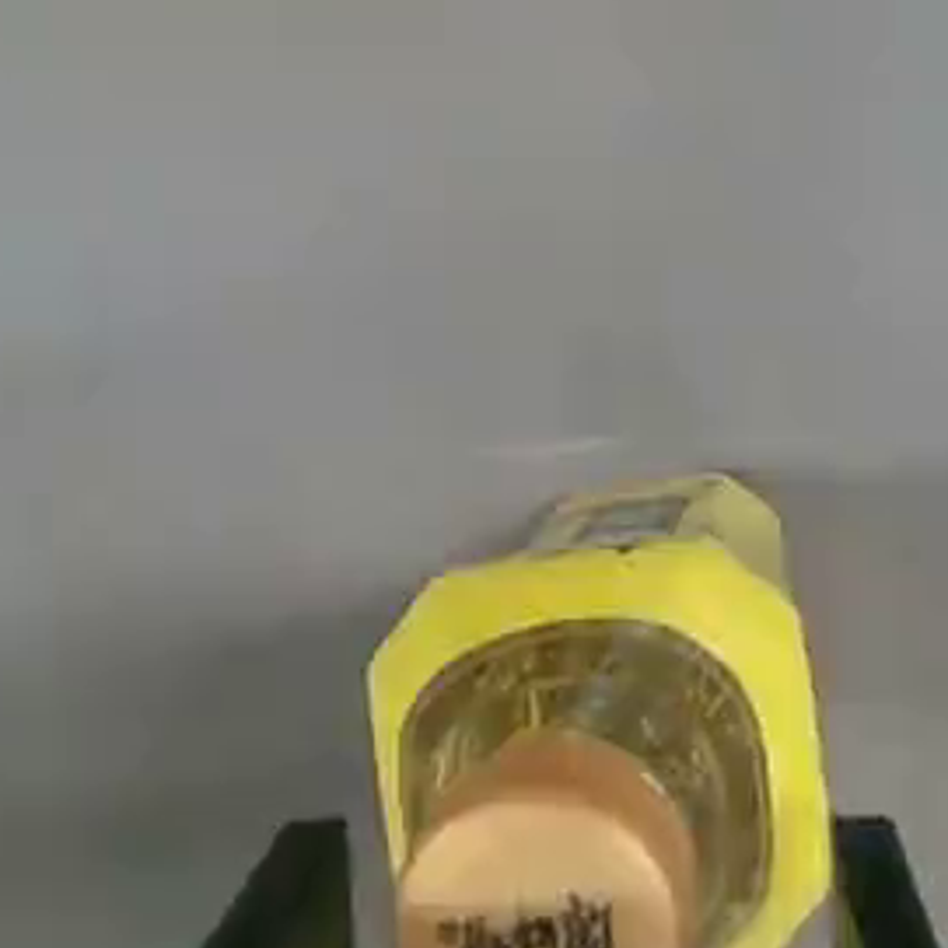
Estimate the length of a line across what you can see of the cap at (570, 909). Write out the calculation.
True size ≈ 2.9 cm
Edge pixels: (400, 909), (694, 909)
Size in the image = 694 - 400 = 294 px
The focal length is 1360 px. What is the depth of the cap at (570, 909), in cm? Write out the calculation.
Distance = focal length · true size / size in the image = 1360 · 2.9 / 294 = 13.4 cm
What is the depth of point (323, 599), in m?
0.352
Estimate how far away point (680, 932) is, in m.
0.132
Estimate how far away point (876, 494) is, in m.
0.343
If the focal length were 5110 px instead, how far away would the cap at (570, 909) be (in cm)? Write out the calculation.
Distance = focal length · true size / size in the image = 5110 · 2.9 / 294 = 50.4 cm
